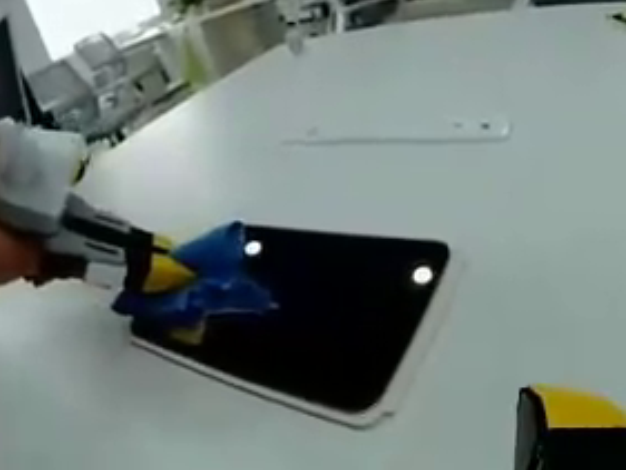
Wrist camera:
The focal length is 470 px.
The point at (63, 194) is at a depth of 305 mm.
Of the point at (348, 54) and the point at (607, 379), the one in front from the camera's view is the point at (607, 379).
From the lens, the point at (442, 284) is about 320 mm away.
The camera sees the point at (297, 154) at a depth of 576 mm.
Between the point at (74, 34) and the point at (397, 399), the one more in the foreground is the point at (397, 399).
